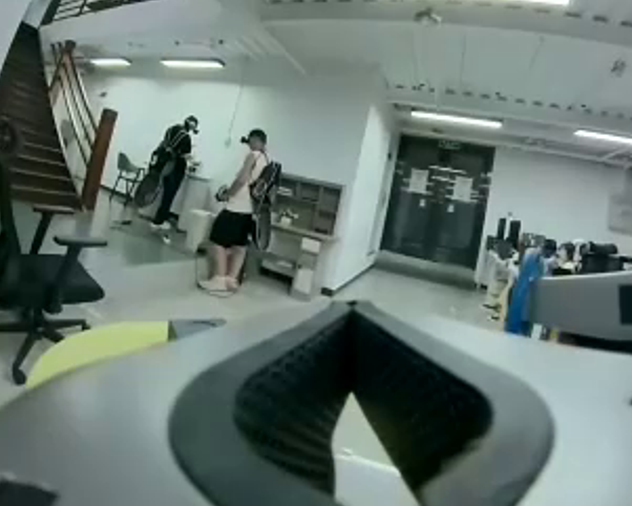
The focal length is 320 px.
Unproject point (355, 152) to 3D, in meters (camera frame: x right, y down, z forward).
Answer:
(0.439, -1.102, 3.350)

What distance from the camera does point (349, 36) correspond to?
2610 millimetres

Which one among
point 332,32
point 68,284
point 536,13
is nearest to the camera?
point 68,284

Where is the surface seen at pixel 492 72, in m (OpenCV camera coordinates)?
(1.873, -1.804, 2.624)

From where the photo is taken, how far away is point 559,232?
4.38 meters

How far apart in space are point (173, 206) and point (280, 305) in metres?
1.98

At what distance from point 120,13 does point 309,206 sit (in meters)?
3.56

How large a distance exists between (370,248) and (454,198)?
1611mm

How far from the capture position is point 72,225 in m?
2.54

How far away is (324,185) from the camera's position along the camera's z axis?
3.47 meters

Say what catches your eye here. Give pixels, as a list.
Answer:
- staircase [34,133]

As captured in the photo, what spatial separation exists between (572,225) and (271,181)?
4.80 meters

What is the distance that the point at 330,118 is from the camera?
3.40m

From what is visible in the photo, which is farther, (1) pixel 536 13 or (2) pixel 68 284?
(1) pixel 536 13

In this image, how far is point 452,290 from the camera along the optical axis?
462.3 centimetres

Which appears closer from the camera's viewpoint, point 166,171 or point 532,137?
point 166,171

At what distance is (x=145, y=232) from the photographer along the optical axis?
318.7 cm

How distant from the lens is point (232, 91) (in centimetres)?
378.6
